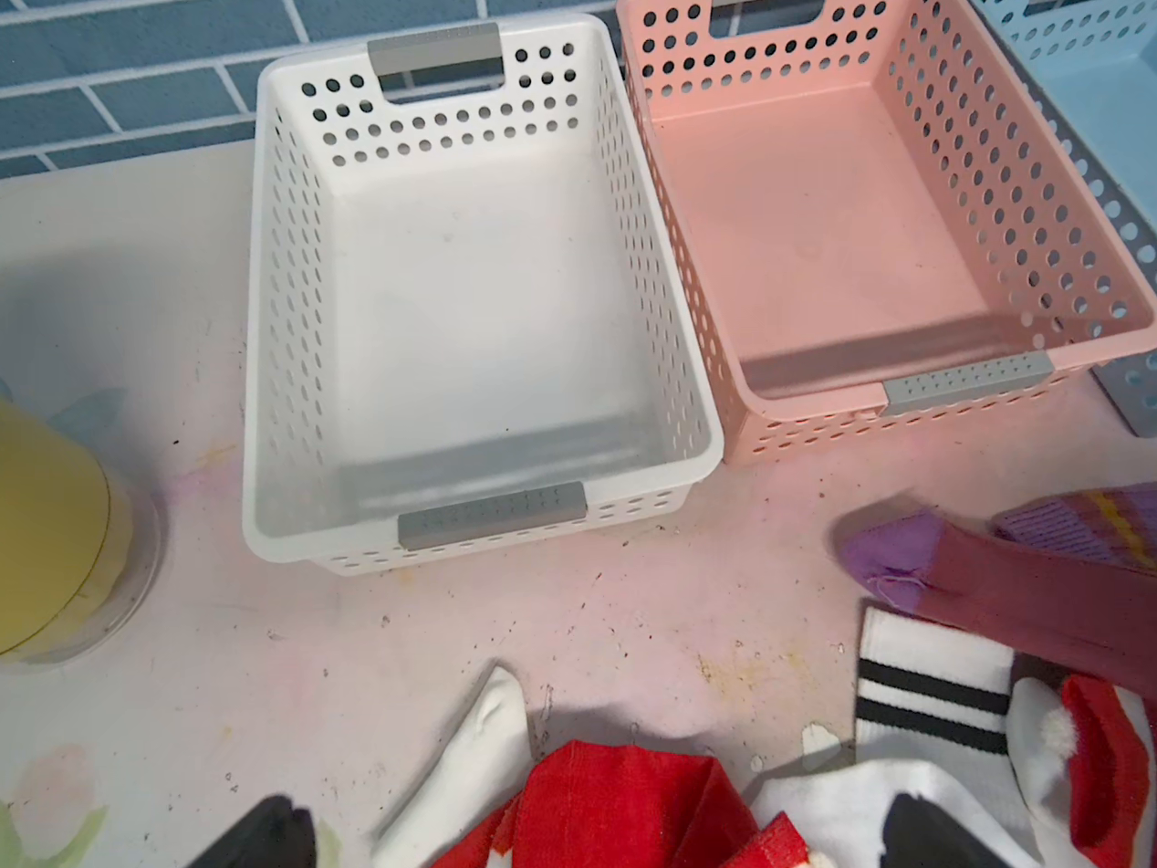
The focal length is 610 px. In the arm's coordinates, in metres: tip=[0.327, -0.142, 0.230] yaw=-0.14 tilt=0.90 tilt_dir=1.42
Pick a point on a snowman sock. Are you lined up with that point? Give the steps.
Snowman sock: at (617, 825)
Spot straight below the gripper: (594, 773)
Gap right in the image ≈ 0.010 m
Gap up in the image ≈ -0.019 m
Image right, in the arm's axes = (cos(yaw), sin(yaw)) = (cos(-0.14), sin(-0.14)) = (0.990, -0.140)
Image up, in the arm's axes = (-sin(yaw), cos(yaw)) = (0.140, 0.990)
Move = gap right · image right + gap up · image up = 0.010 · (0.990, -0.140) + (-0.019) · (0.140, 0.990) = (0.007, -0.020) m
New position = tip + move = (0.327, -0.142) + (0.007, -0.020) = (0.334, -0.162) m
Distance to move = √(0.007² + (-0.020)²) = 0.021 m
Lined up (within 0.02 m)? 0.021 ≥ 0.02, so no
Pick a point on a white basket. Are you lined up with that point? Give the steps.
White basket: at (493, 517)
Spot straight below the gripper: (594, 773)
Gap right in the image ≈ -0.043 m
Gap up in the image ≈ 0.092 m
Image right, in the arm's axes = (cos(yaw), sin(yaw)) = (cos(-0.14), sin(-0.14)) = (0.990, -0.140)
Image up, in the arm's axes = (-sin(yaw), cos(yaw)) = (0.140, 0.990)
Move = gap right · image right + gap up · image up = -0.043 · (0.990, -0.140) + 0.092 · (0.140, 0.990) = (-0.030, 0.097) m
New position = tip + move = (0.327, -0.142) + (-0.030, 0.097) = (0.297, -0.045) m
Distance to move = √((-0.030)² + 0.097²) = 0.102 m
Lined up (within 0.02 m)? 0.102 ≥ 0.02, so no
